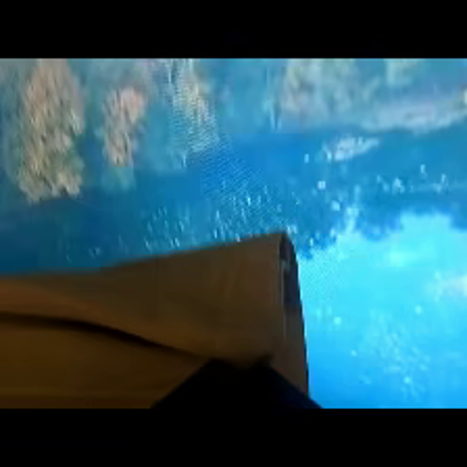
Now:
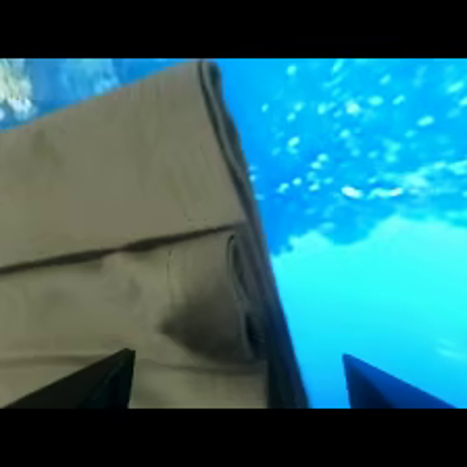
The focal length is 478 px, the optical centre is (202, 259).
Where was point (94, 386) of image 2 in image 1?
on the gripper
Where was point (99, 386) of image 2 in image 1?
on the gripper
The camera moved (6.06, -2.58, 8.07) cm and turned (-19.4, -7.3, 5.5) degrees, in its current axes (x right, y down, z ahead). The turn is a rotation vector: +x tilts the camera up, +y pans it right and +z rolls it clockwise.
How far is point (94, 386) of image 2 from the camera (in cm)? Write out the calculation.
Match in image 1: it moves with the camera, so can't triangulate
Depth by eye: about 12.9 cm
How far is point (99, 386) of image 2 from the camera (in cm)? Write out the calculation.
Match in image 1: it moves with the camera, so can't triangulate
Depth by eye: about 13.1 cm
